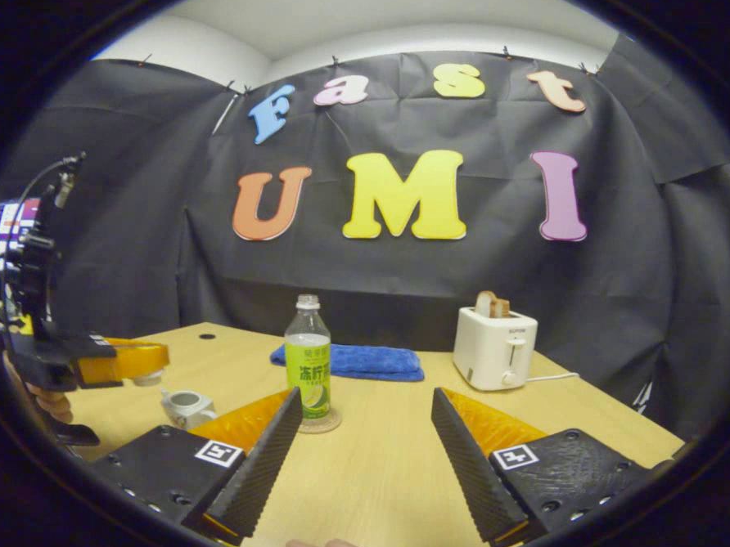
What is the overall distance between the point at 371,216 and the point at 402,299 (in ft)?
0.967

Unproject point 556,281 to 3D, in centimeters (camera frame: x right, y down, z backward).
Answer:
(51.7, 2.4, -57.0)

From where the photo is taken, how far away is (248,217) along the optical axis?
925mm

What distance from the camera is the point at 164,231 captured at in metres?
0.935

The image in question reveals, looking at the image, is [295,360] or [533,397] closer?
[295,360]

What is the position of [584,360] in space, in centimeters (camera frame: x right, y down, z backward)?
(62.6, 28.4, -51.0)

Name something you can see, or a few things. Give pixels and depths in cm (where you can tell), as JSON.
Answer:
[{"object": "white toaster", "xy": [495, 348], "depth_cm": 41.7}, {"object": "water bottle", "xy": [307, 360]}, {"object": "teapot lid", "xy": [148, 377]}, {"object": "folded blue towel", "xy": [358, 360], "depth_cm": 56.0}, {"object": "small white teapot", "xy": [186, 405]}, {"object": "round coaster", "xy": [322, 422], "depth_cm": 31.9}]

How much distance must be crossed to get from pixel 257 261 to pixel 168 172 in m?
0.755

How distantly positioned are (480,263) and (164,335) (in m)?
0.985

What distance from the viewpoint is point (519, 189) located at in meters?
0.608

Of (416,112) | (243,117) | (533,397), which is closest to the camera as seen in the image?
(533,397)

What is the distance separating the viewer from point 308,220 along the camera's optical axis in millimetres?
841

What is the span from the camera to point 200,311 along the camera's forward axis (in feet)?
3.227

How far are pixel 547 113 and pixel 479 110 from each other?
0.861 feet

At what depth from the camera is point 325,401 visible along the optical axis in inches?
12.88

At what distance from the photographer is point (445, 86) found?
73.8 cm

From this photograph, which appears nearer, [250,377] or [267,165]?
[250,377]

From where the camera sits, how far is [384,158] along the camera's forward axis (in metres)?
0.771
